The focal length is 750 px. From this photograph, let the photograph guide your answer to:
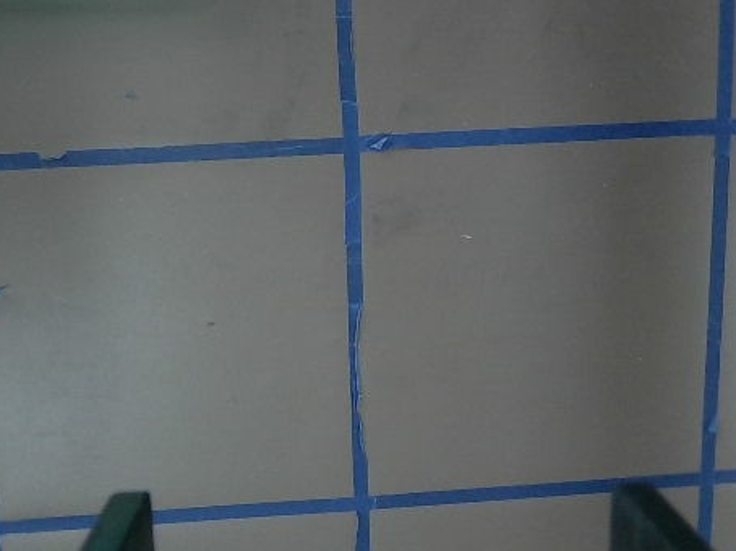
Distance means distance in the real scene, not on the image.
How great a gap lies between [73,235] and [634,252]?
356mm

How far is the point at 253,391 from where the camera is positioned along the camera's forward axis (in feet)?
1.599

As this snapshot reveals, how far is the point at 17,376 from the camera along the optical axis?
0.467 meters

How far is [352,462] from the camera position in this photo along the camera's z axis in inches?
19.92

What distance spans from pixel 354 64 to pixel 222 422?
24.2 cm

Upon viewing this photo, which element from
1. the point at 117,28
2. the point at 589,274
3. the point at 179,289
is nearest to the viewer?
the point at 117,28

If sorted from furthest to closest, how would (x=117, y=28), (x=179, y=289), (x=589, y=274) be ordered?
1. (x=589, y=274)
2. (x=179, y=289)
3. (x=117, y=28)

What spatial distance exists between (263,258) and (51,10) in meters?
0.194

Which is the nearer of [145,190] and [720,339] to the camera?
[145,190]

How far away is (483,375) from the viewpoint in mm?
503

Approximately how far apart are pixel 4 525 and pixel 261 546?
169 millimetres

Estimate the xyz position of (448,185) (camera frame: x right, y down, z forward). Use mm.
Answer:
(50, -57, 473)

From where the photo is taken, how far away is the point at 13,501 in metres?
0.484

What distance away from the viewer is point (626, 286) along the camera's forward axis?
502mm

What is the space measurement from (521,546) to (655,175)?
0.870 ft

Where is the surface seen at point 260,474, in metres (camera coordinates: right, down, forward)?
(-0.071, 0.131, 0.500)

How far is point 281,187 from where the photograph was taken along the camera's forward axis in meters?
0.461

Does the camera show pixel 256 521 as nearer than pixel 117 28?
No

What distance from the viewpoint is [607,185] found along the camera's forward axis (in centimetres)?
48.6

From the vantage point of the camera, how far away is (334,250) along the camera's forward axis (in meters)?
0.474

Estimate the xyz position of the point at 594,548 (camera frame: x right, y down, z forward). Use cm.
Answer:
(15.5, 18.8, 54.0)

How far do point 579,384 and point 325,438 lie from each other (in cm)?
17.2

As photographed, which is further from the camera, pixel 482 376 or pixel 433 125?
pixel 482 376
